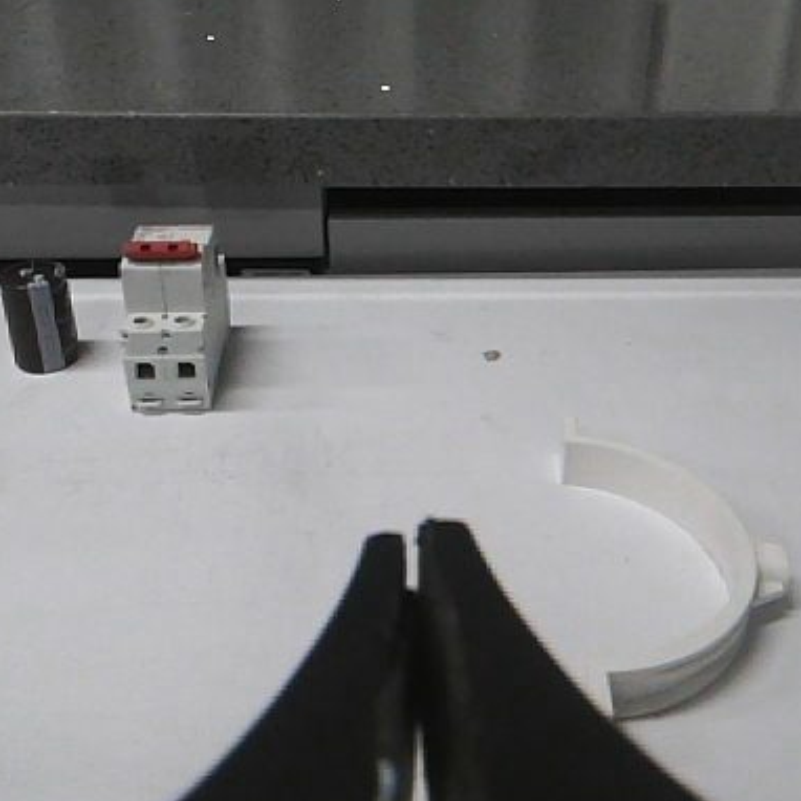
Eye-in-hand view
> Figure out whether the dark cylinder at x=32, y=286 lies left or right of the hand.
left
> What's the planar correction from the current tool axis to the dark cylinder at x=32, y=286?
left 17.7 centimeters, down 7.8 centimeters
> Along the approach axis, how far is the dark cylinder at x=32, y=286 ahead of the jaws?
~35.1 centimeters
